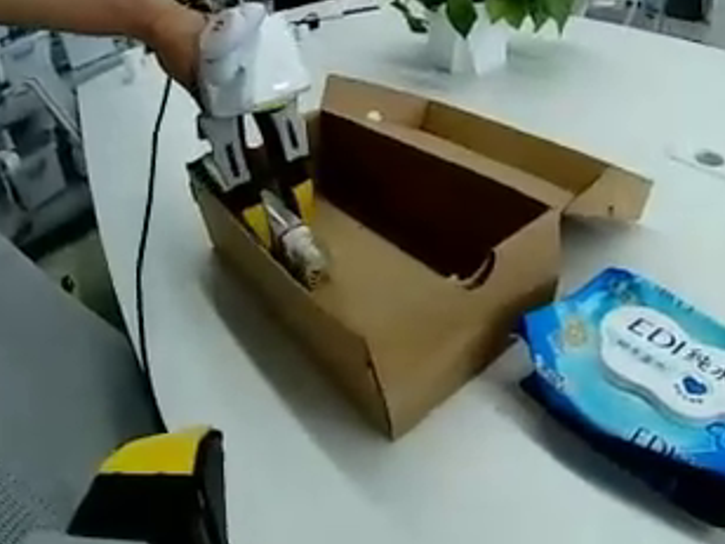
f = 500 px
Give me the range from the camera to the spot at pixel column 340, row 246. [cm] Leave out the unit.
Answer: 45.2
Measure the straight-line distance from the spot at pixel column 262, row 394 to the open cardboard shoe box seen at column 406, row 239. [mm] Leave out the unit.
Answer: 188
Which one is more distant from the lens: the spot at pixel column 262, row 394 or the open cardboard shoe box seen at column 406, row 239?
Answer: open cardboard shoe box seen at column 406, row 239
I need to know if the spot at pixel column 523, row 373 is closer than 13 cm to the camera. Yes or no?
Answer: no
